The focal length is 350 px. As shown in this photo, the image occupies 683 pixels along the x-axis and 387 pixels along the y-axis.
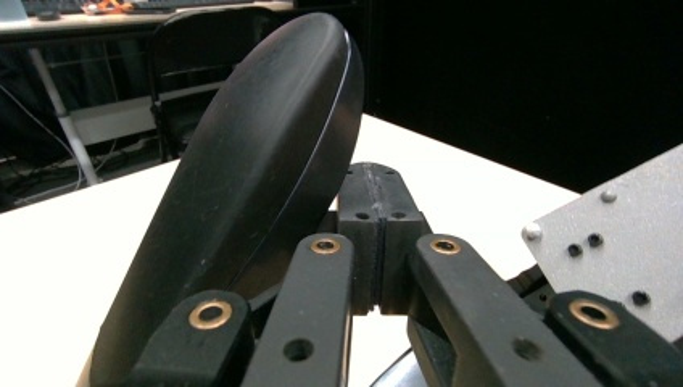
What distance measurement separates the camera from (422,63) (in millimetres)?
1212

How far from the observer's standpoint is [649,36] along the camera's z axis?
2.363ft

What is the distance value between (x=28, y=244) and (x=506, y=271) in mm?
475

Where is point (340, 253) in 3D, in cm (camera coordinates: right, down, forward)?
(0.0, 1.2, 7.2)

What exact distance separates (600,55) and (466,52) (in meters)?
0.359

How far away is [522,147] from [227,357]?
1.133 meters

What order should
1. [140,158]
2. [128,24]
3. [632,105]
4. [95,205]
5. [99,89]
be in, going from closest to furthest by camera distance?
[95,205] → [632,105] → [128,24] → [99,89] → [140,158]

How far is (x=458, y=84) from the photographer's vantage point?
1127mm

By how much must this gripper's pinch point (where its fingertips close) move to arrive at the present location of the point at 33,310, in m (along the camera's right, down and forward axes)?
(-0.265, 0.095, 0.176)

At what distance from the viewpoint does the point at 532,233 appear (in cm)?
12.8

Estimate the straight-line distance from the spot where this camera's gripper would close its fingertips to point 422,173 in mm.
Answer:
372

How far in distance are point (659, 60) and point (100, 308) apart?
1.035m

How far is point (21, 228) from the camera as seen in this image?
0.379 metres

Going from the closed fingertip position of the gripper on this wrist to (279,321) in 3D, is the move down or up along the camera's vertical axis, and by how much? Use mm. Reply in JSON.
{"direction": "down", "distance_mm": 18}

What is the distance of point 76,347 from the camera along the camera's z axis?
258mm

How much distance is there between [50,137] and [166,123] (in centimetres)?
92.6

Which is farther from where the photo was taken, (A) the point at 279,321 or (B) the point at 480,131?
(B) the point at 480,131

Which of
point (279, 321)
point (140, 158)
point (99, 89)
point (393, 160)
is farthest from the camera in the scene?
point (140, 158)

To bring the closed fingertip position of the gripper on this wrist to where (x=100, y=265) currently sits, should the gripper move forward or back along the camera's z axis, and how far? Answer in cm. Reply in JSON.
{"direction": "forward", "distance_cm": 21.9}

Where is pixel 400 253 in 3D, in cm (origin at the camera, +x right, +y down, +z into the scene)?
(1.4, 1.4, 8.4)

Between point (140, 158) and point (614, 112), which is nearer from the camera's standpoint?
point (614, 112)

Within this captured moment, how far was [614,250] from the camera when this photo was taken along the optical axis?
0.114m

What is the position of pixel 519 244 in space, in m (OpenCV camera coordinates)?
(0.178, 0.051, 0.349)

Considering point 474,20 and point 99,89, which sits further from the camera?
point 99,89

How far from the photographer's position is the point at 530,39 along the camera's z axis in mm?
902

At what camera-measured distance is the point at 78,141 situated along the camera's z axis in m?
1.374

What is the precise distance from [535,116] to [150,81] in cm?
110.6
